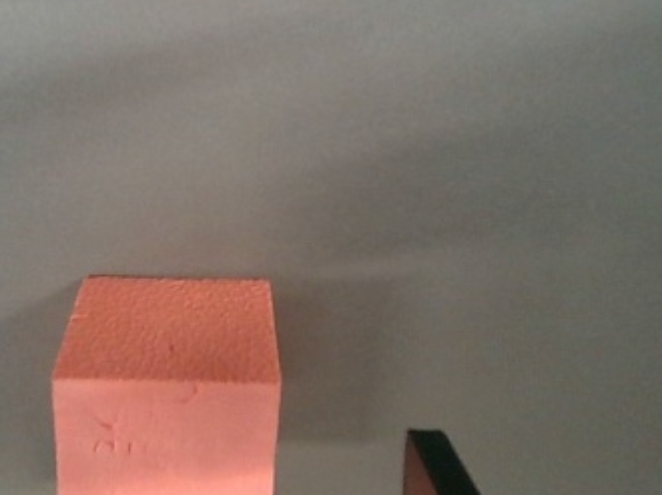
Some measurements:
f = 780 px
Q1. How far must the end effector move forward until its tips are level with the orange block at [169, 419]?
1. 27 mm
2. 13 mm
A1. 1

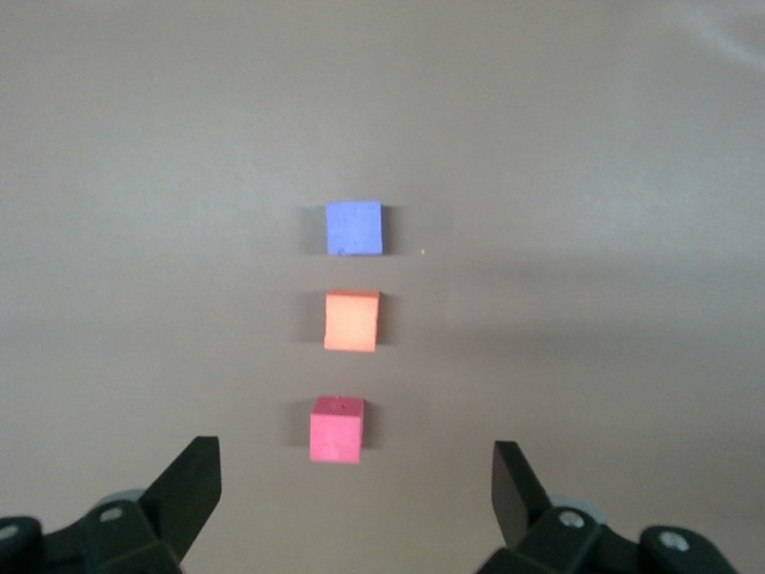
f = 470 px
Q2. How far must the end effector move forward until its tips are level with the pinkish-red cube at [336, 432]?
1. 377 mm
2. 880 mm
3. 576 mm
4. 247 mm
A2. 1

